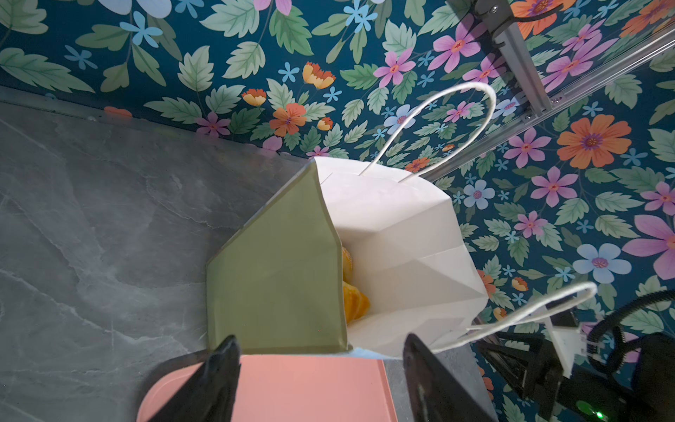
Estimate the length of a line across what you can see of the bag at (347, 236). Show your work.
Physical size ≈ 12.1 cm
Edges: (345, 351), (350, 159)
Apparent size = √((350 − 345)² + (351 − 159)²) = 192 px
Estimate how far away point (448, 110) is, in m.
0.566
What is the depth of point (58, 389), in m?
0.221
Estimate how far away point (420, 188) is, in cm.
25.9
